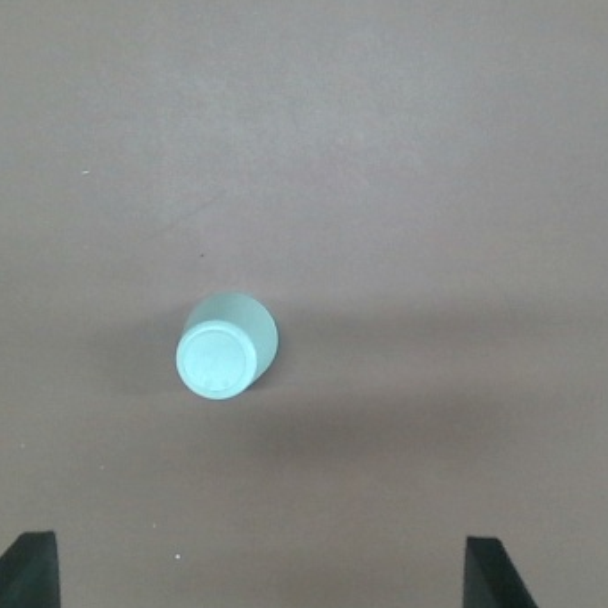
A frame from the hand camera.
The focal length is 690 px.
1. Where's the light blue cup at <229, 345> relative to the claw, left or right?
Left.
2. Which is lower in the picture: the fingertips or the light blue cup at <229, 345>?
The fingertips.
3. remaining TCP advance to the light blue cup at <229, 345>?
309 mm.
